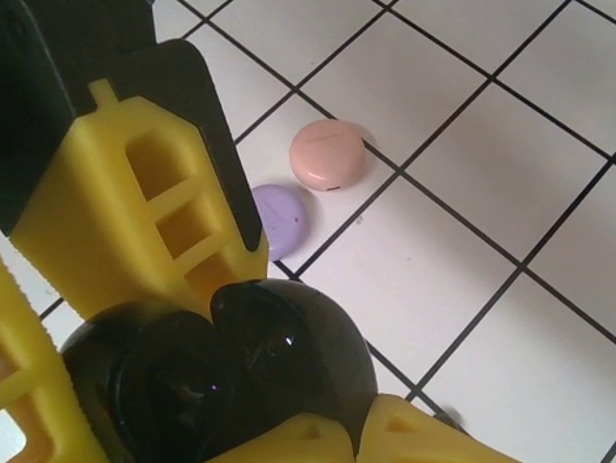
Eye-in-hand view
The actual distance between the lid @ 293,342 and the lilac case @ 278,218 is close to 23.7 cm.
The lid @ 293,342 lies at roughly 8.1 cm from the camera.
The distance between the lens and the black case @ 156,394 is 7.8 cm.
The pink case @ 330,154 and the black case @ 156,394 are 26.5 cm apart.
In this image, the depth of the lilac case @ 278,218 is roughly 31.6 cm.
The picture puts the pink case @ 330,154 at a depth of 33.1 cm.
